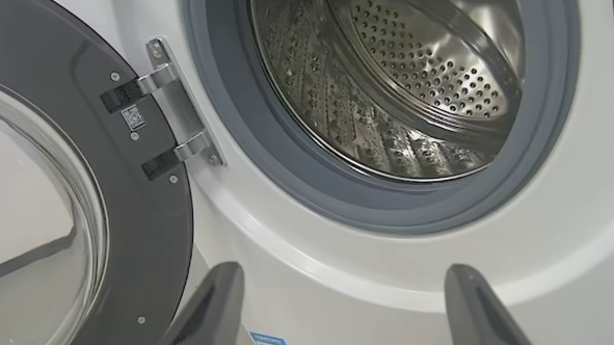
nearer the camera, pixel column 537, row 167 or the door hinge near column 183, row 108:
Pixel column 537, row 167.
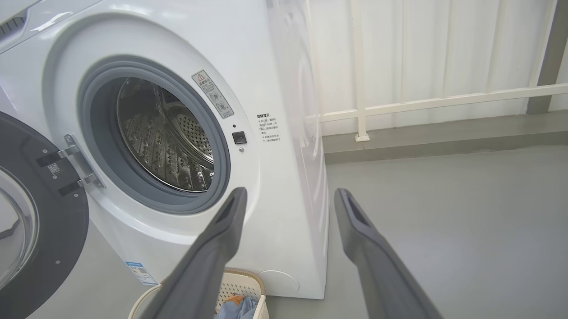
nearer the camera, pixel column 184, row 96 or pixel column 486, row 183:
Pixel column 184, row 96.
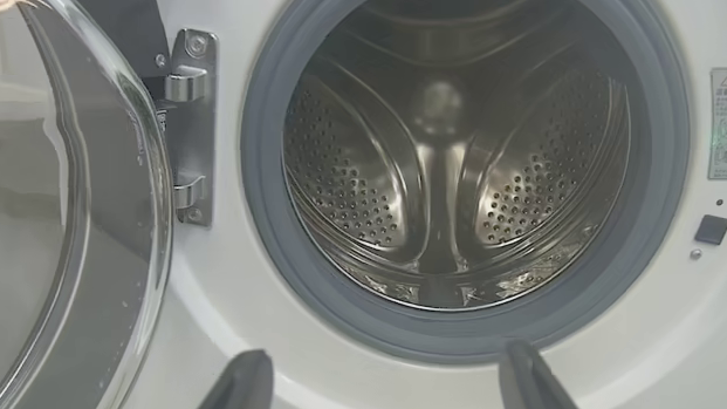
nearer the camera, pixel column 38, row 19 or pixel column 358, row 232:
Pixel column 38, row 19.
